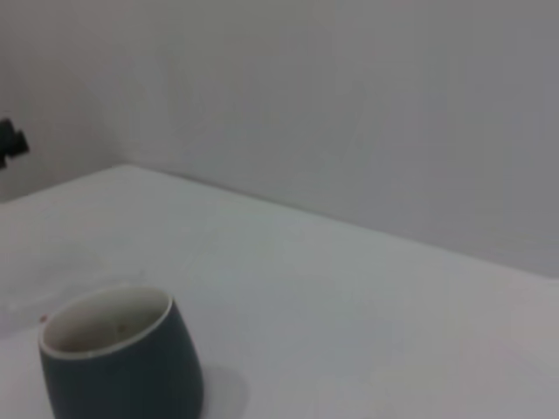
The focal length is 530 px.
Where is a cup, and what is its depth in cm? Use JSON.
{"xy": [119, 360], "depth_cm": 29.7}
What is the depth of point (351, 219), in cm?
59.1
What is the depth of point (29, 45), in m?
1.031
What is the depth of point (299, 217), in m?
0.634
